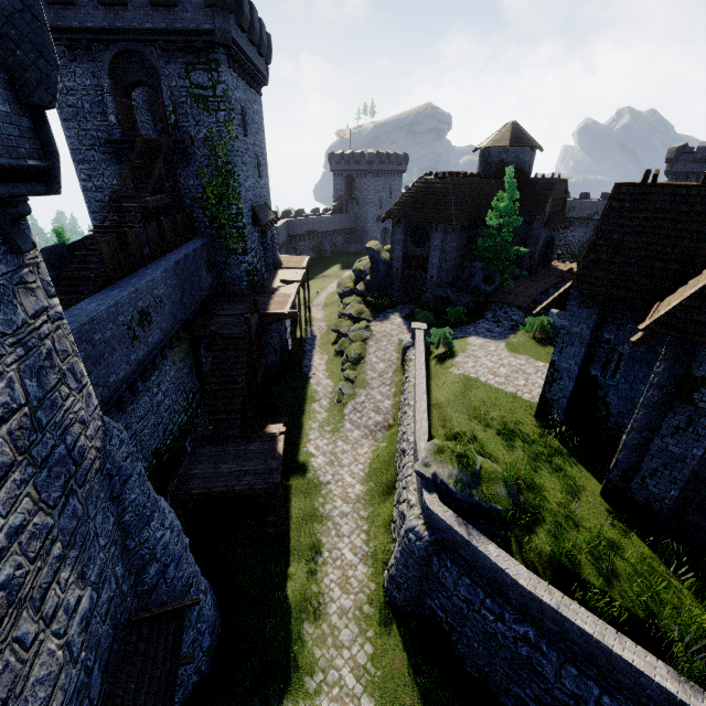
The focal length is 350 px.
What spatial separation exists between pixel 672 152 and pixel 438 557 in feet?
191

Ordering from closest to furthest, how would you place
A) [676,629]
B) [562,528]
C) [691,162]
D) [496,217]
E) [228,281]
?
[676,629] < [562,528] < [228,281] < [496,217] < [691,162]

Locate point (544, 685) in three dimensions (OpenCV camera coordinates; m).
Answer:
(4.73, 8.21, 8.72)

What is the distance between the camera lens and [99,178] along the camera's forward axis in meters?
21.7

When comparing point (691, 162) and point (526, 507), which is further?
point (691, 162)

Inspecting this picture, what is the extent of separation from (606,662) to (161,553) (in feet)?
36.7

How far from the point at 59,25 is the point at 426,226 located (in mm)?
24837

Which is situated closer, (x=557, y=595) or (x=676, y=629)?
(x=676, y=629)

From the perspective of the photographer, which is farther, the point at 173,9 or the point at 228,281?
the point at 228,281

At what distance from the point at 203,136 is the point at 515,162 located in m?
29.1

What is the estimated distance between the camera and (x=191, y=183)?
21906 millimetres

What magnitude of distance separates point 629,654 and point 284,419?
655 inches

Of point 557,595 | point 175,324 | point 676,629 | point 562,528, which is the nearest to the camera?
point 676,629

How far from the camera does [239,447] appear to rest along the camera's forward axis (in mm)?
15594

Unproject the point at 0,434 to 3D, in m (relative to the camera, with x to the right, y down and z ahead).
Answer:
(-5.03, 1.16, 5.04)

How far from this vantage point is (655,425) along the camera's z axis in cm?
982

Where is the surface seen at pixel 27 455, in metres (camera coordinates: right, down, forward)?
(-5.10, 1.60, 5.53)

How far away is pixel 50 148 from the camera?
6.17 meters

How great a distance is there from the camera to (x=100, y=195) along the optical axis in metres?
22.1

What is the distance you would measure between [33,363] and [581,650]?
13126 millimetres

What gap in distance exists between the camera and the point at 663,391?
31.0 feet

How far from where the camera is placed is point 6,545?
4895mm

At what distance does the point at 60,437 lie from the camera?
6.45 metres
